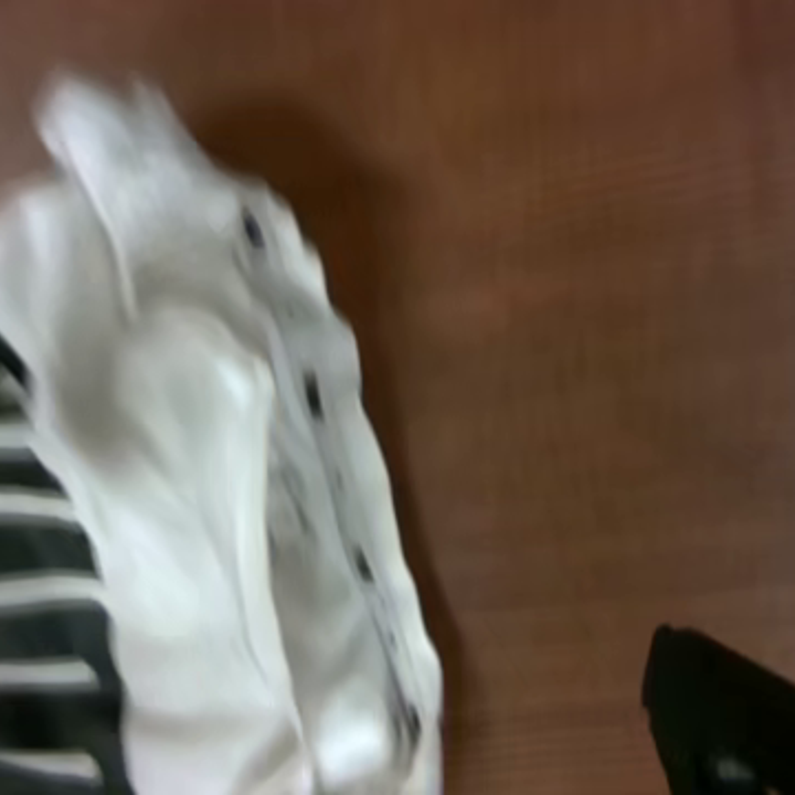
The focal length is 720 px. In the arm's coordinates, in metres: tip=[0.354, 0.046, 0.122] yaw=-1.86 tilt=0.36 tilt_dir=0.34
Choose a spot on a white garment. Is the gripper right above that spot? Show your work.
White garment: pixel (140, 272)
Going straight down, the gripper lands at: (427, 449)
Offset right in the picture ≈ -0.071 m
Offset up in the picture ≈ 0.054 m
Picture right, in the arm's axes = (cos(yaw), sin(yaw)) = (cos(-1.86), sin(-1.86)) = (-0.285, -0.958)
Picture up, in the arm's axes = (-sin(yaw), cos(yaw)) = (0.958, -0.285)
Move = offset right × picture right + offset up × picture up = -0.071 × (-0.285, -0.958) + 0.054 × (0.958, -0.285) = (0.072, 0.053) m
Target = tip + move = (0.354, 0.046) + (0.072, 0.053) = (0.426, 0.099) m
Length of the move = √(0.072² + 0.053²) = 0.089 m
Lined up (within 0.02 m)? 0.089 ≥ 0.02, so no
